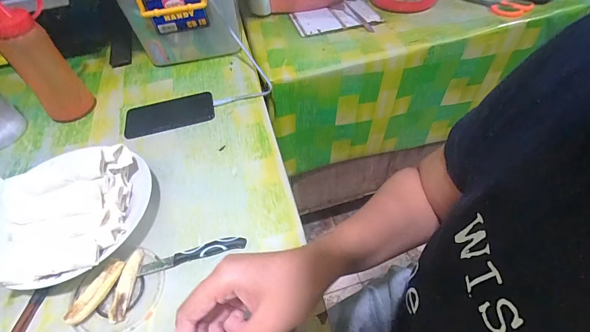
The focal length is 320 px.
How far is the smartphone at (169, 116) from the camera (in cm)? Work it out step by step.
Opposite edges: (124, 126), (214, 105)
Real size parallel to the image plane ≈ 16.1 cm
Size in pixels = √((214 − 124)² + (126 − 105)²) = 92 px
Distance from the camera = focal length × real size ÷ size in pixels = 320 × 16.1 ÷ 92 = 56.0 cm
